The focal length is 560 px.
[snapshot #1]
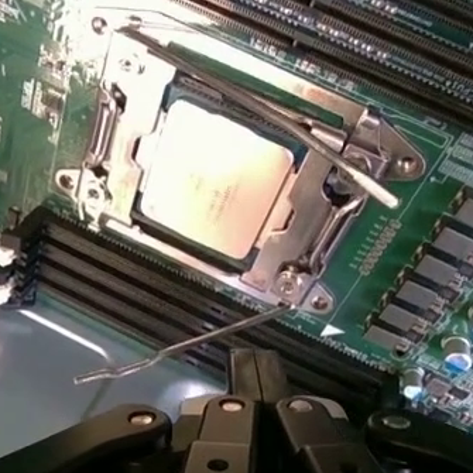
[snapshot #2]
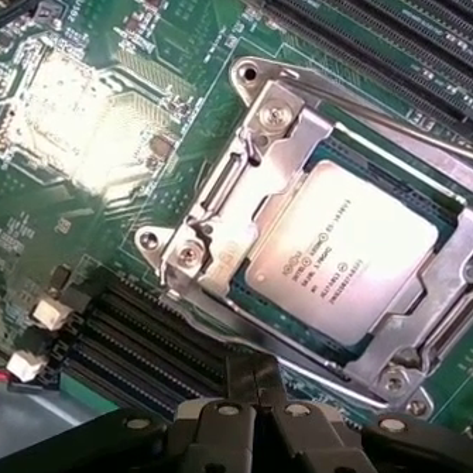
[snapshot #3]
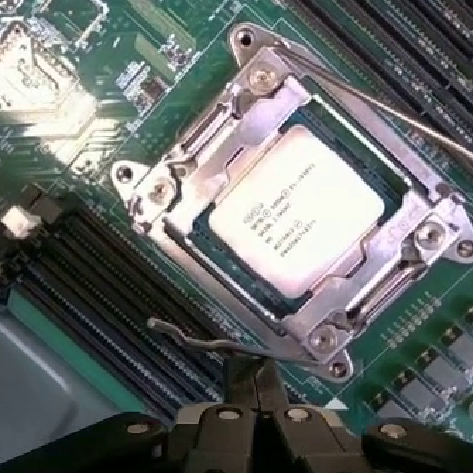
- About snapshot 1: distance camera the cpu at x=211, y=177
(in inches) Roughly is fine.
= 6
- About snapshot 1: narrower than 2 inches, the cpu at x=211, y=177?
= Yes
